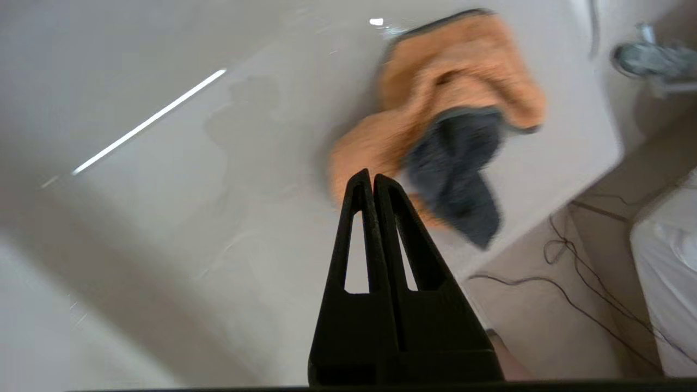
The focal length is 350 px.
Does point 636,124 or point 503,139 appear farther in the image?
point 636,124

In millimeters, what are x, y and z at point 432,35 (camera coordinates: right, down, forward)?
(56, -110, 237)

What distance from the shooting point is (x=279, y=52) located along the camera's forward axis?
9.05 inches

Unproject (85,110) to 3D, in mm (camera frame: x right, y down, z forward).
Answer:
(-165, -54, 215)

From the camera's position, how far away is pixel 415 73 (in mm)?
240

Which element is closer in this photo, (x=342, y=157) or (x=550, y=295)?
(x=342, y=157)

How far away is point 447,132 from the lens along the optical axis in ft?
0.728

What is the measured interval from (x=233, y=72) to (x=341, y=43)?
7.4 cm

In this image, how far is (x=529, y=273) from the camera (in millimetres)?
1290

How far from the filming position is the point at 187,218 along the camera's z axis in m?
0.244

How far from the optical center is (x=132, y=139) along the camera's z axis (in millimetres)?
225

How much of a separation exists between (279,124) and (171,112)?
0.069 metres

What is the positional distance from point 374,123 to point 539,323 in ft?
4.708

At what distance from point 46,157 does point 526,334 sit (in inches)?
60.58

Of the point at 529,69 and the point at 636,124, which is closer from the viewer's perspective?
the point at 529,69

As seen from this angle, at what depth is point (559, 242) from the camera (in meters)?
1.278

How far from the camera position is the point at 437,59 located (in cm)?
22.5

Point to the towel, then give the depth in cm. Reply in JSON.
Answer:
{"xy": [435, 82], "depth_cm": 22.5}
